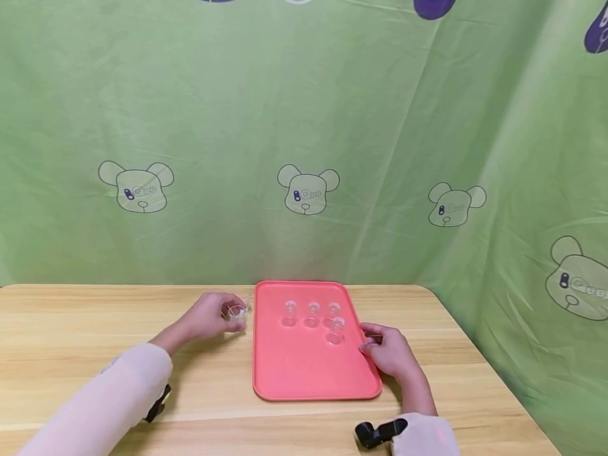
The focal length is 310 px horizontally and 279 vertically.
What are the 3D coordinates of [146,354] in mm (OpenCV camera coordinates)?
(-206, 184, 390)

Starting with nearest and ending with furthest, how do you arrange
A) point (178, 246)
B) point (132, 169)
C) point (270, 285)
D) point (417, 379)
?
point (417, 379) → point (132, 169) → point (178, 246) → point (270, 285)

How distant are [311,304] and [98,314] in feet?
1.384

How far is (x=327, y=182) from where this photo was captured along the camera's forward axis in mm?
608

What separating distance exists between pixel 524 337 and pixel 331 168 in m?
0.474

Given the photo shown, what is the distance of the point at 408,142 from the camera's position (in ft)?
1.928

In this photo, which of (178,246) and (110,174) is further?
(178,246)

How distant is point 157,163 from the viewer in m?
0.532

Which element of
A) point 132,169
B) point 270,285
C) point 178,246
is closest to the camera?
point 132,169

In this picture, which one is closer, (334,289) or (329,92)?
(329,92)

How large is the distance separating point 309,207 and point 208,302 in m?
0.284

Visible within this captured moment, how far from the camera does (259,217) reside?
0.634m

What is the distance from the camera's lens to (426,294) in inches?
31.11

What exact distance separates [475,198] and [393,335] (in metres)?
0.369

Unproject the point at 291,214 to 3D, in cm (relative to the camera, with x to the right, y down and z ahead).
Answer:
(-2.8, -3.1, 63.9)

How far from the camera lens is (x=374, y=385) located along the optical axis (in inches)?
21.04

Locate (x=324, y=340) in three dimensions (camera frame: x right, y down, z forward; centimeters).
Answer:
(4.0, 24.7, 61.1)

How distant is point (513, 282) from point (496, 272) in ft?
0.159

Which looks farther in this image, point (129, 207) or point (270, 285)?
point (270, 285)

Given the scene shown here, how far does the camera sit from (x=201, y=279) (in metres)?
0.708

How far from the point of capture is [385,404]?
512 mm

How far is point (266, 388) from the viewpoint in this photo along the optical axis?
0.503m

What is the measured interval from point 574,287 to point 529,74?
1.309 feet
